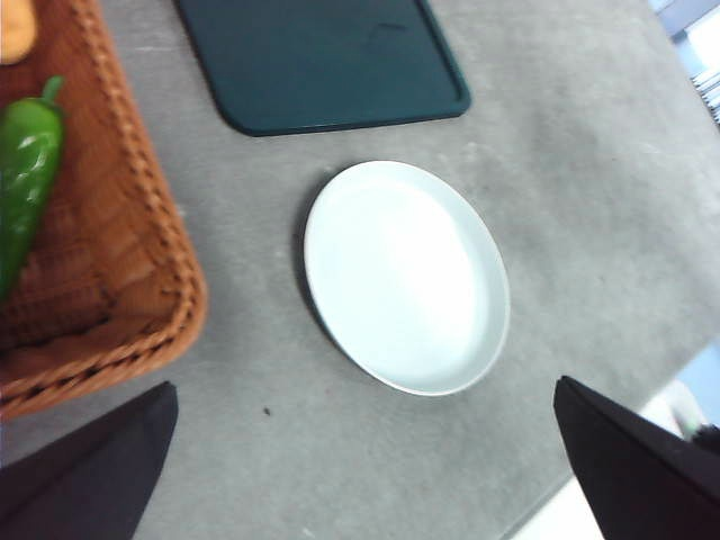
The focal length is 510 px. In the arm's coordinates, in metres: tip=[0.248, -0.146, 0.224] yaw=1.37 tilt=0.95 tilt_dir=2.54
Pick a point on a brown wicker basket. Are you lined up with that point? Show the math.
Brown wicker basket: at (106, 304)
Going straight down, the gripper lands at: (195, 481)
Offset right in the picture ≈ -0.064 m
Offset up in the picture ≈ 0.086 m
Picture right, in the arm's axes = (cos(yaw), sin(yaw)) = (cos(1.37), sin(1.37)) = (0.199, 0.980)
Picture up, in the arm's axes = (-sin(yaw), cos(yaw)) = (-0.980, 0.199)
Move = offset right × picture right + offset up × picture up = -0.064 × (0.199, 0.980) + 0.086 × (-0.980, 0.199) = (-0.097, -0.046) m
New position = tip + move = (0.248, -0.146) + (-0.097, -0.046) = (0.151, -0.192) m
Distance to move = √((-0.097)² + (-0.046)²) = 0.107 m
Lined up (within 0.02 m)? 0.107 ≥ 0.02, so no
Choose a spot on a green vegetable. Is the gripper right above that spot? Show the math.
Green vegetable: at (30, 123)
Going straight down, the gripper lands at: (195, 481)
Offset right in the picture ≈ -0.117 m
Offset up in the picture ≈ 0.158 m
Picture right, in the arm's axes = (cos(yaw), sin(yaw)) = (cos(1.37), sin(1.37)) = (0.199, 0.980)
Picture up, in the arm's axes = (-sin(yaw), cos(yaw)) = (-0.980, 0.199)
Move = offset right × picture right + offset up × picture up = -0.117 × (0.199, 0.980) + 0.158 × (-0.980, 0.199) = (-0.178, -0.083) m
New position = tip + move = (0.248, -0.146) + (-0.178, -0.083) = (0.070, -0.229) m
Distance to move = √((-0.178)² + (-0.083)²) = 0.196 m
Lined up (within 0.02 m)? 0.196 ≥ 0.02, so no
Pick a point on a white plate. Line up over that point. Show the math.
White plate: at (406, 270)
Going straight down, the gripper lands at: (195, 481)
Offset right in the picture ≈ 0.139 m
Offset up in the picture ≈ 0.161 m
Picture right, in the arm's axes = (cos(yaw), sin(yaw)) = (cos(1.37), sin(1.37)) = (0.199, 0.980)
Picture up, in the arm's axes = (-sin(yaw), cos(yaw)) = (-0.980, 0.199)
Move = offset right × picture right + offset up × picture up = 0.139 × (0.199, 0.980) + 0.161 × (-0.980, 0.199) = (-0.130, 0.168) m
New position = tip + move = (0.248, -0.146) + (-0.130, 0.168) = (0.118, 0.022) m
Distance to move = √((-0.130)² + 0.168²) = 0.212 m
Lined up already (within 0.02 m)? 0.212 ≥ 0.02, so no
